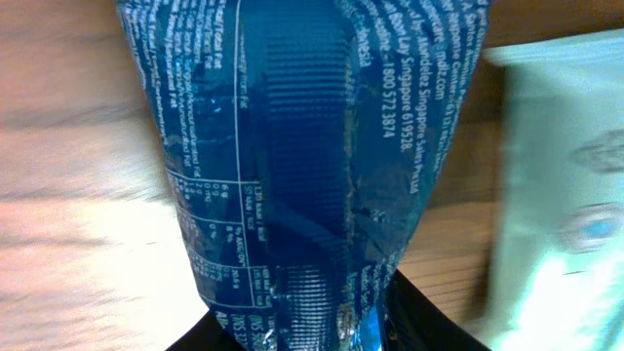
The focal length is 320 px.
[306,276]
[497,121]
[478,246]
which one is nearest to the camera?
[306,276]

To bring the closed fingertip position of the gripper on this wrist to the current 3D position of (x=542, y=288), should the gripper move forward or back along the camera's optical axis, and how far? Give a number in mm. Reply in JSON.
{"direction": "forward", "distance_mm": 22}

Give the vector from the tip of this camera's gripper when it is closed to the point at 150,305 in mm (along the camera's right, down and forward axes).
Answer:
(-48, 5, 1)

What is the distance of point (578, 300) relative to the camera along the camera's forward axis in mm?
123

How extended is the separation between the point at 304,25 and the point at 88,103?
4.8cm

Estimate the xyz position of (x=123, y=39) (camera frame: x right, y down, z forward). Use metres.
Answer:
(-0.036, -0.026, 0.060)

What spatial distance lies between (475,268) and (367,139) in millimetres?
84

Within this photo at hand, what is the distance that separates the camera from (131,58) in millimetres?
62

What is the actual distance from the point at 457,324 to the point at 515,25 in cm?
10.8

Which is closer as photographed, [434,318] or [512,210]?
[434,318]

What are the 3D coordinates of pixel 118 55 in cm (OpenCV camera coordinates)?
(-3.7, -2.3, 6.1)

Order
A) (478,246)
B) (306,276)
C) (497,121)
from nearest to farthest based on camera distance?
(306,276) → (497,121) → (478,246)

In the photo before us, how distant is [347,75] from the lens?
50 millimetres

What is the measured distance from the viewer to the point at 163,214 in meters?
0.081

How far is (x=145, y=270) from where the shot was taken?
89 mm

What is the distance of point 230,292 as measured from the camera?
5.9 centimetres

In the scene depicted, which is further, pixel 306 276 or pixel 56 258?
pixel 56 258

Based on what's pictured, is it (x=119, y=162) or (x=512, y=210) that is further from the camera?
(x=512, y=210)

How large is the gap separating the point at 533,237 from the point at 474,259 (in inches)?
0.79

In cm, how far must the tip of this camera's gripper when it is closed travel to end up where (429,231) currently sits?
4.2

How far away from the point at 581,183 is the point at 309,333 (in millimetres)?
93

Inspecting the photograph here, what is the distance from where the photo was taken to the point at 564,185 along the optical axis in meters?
0.095

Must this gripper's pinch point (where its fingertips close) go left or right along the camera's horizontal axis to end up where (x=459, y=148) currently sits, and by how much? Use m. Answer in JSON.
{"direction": "right", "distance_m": 0.040}

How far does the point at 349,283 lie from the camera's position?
0.060 meters

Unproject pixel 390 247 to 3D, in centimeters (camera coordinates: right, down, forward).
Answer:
(1.6, 1.4, 6.2)

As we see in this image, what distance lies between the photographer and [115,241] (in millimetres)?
83
